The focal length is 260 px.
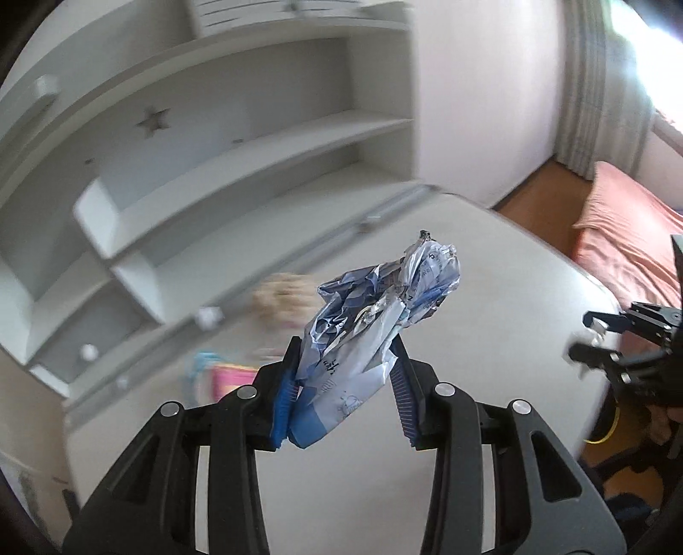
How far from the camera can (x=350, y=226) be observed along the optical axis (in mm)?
378

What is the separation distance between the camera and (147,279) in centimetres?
31.5

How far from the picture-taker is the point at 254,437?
6.1cm

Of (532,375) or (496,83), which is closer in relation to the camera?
(532,375)

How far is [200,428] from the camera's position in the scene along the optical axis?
0.062 m

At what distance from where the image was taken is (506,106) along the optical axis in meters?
0.870

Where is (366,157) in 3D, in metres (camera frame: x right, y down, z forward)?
(0.052, -0.255, 0.516)

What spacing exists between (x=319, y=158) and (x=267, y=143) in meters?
0.151

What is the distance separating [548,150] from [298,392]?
285.8 cm

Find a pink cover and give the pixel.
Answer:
[627,238]

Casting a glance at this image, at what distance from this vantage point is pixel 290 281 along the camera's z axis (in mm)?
284

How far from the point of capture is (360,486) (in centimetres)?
16.1

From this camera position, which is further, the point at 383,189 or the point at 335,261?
the point at 383,189

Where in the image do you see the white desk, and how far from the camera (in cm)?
(491, 264), 30.0 cm

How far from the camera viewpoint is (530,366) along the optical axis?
205 millimetres

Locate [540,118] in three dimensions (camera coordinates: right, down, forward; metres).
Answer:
(1.433, -1.151, 1.221)

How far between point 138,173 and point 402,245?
40.0 centimetres

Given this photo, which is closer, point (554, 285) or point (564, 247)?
point (554, 285)

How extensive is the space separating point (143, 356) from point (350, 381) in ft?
1.046
